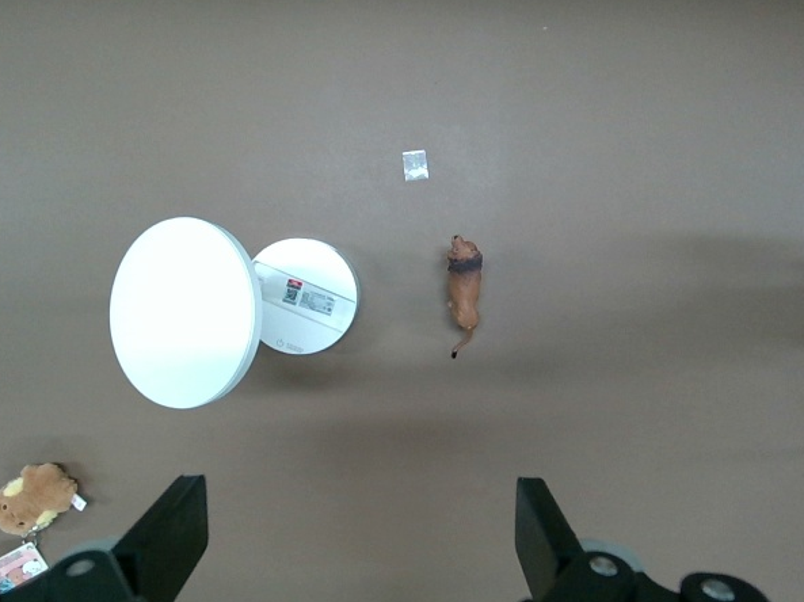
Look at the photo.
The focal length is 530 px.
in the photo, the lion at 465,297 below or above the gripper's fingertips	above
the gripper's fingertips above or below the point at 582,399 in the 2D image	below
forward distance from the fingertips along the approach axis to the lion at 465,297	34.4 centimetres
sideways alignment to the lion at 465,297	7.6 centimetres to the right
